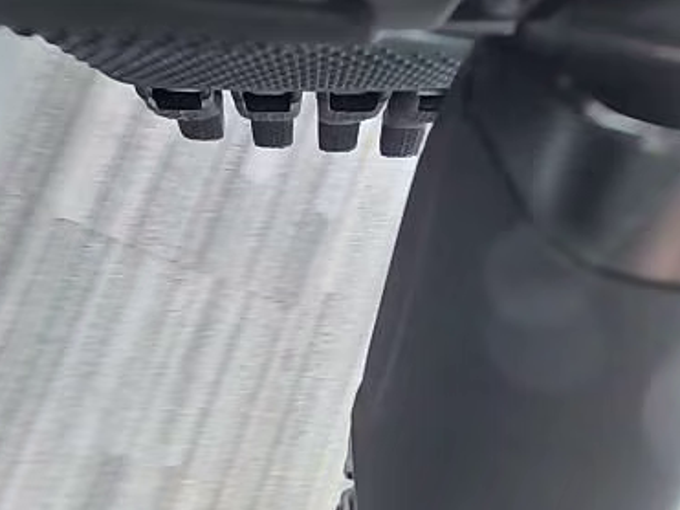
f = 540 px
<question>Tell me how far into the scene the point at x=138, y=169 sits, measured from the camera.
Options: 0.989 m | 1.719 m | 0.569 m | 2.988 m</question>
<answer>0.569 m</answer>
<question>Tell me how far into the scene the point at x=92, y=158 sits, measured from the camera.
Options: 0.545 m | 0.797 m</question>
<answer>0.545 m</answer>
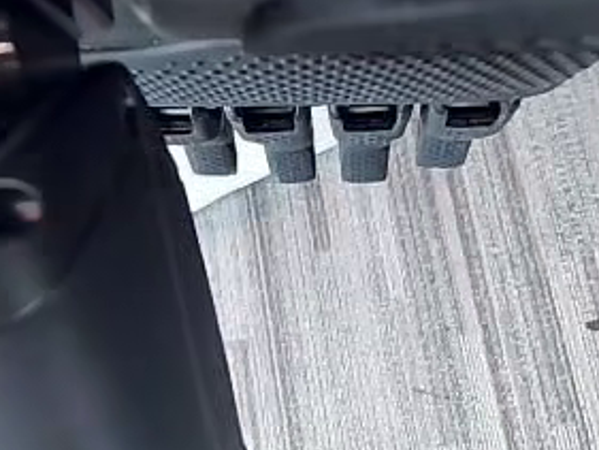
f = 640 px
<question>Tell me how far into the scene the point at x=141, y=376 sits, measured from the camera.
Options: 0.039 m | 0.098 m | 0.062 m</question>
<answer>0.062 m</answer>
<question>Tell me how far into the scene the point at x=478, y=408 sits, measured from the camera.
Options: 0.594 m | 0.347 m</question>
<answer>0.594 m</answer>
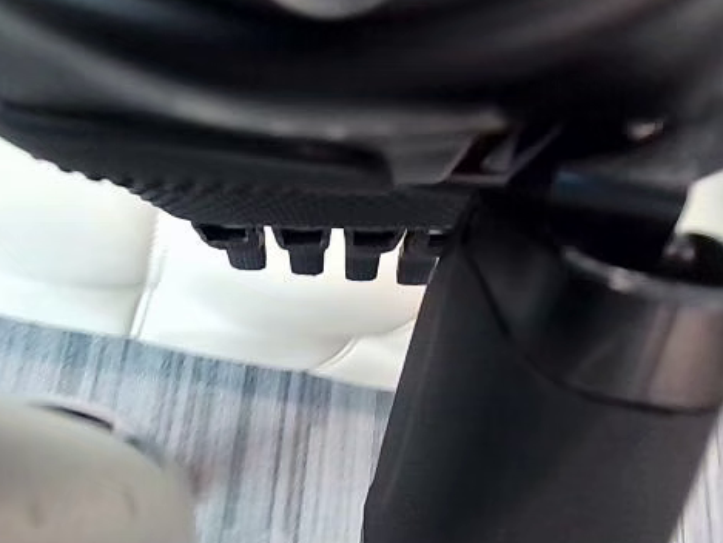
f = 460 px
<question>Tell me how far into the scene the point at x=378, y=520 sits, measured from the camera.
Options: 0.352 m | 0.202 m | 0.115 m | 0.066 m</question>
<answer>0.066 m</answer>
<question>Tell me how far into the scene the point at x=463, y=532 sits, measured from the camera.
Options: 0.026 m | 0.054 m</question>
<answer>0.054 m</answer>
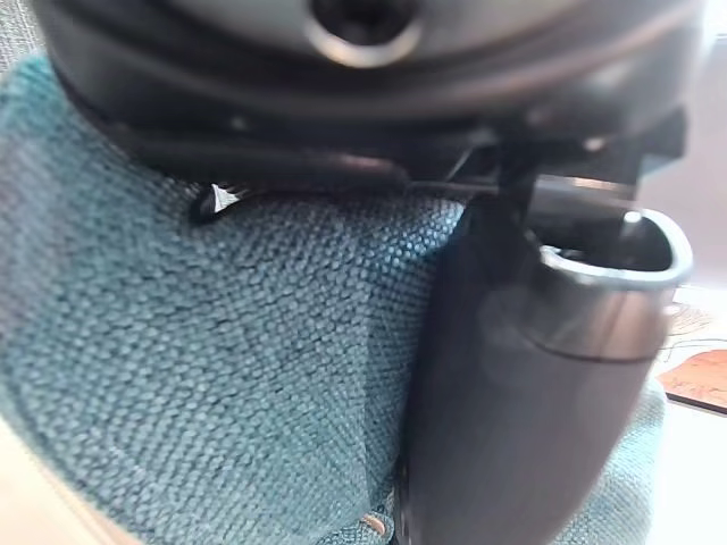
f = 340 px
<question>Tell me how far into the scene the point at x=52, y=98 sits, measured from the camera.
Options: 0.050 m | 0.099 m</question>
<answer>0.050 m</answer>
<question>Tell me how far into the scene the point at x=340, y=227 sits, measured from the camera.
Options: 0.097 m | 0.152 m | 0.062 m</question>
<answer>0.062 m</answer>
